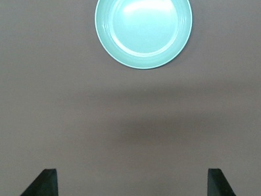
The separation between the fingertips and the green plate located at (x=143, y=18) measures 41.4 cm.
